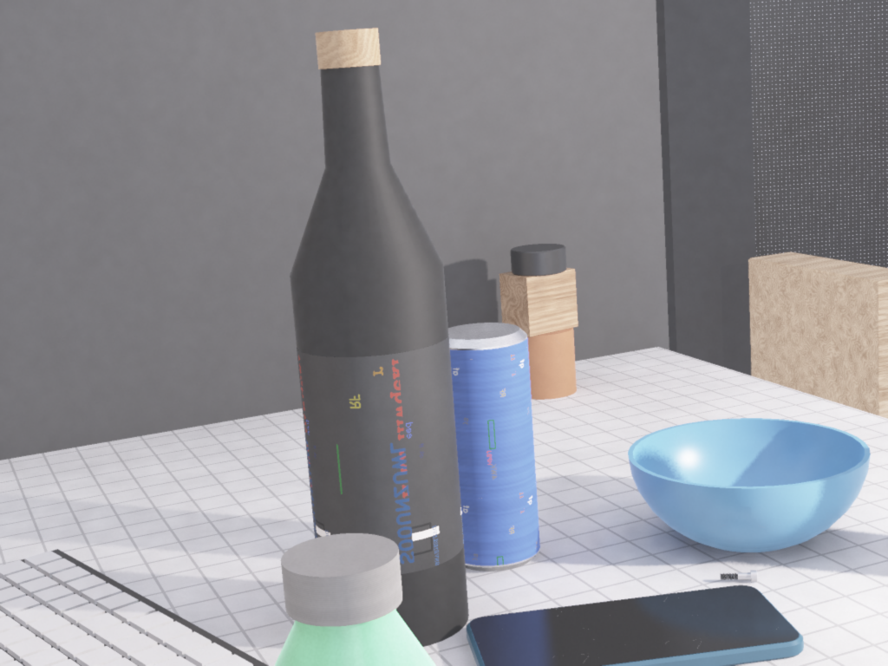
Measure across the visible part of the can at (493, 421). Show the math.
Real size ~ 13.9 cm
Edge pixels: (487, 323), (504, 569)
Size in the image = sqrt((504 - 487)**2 + (569 - 323)**2) = 247 px
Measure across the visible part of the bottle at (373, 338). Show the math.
Real size ~ 7.4 cm
Edge pixels: (296, 344), (448, 333)
Size in the image = sqrt((448 - 296)**2 + (344 - 333)**2) = 152 px
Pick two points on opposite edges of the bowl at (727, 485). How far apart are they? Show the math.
Real size ~ 12.3 cm
Edge pixels: (636, 485), (862, 485)
Size in the image = 862 - 636 = 226 px
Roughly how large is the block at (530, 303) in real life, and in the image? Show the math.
Real size ~ 6.3 cm
Edge pixels: (502, 305), (576, 300)
Size in the image = sqrt((576 - 502)**2 + (305 - 300)**2) = 74 px
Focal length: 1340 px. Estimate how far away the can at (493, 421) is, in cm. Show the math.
Depth = focal length * real size / size in the image = 1340 * 13.9 / 247 = 75.4 cm
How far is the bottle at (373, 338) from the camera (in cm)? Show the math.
Depth = focal length * real size / size in the image = 1340 * 7.4 / 152 = 65.2 cm
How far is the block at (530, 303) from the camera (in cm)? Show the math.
Depth = focal length * real size / size in the image = 1340 * 6.3 / 74 = 114.1 cm
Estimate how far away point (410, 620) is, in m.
0.661
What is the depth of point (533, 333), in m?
1.105
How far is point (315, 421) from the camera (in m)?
0.654
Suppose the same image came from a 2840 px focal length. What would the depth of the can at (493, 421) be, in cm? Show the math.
Depth = focal length * real size / size in the image = 2840 * 13.9 / 247 = 159.8 cm
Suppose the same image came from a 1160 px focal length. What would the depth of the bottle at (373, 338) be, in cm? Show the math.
Depth = focal length * real size / size in the image = 1160 * 7.4 / 152 = 56.5 cm
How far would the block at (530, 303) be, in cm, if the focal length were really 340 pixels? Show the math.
Depth = focal length * real size / size in the image = 340 * 6.3 / 74 = 28.9 cm
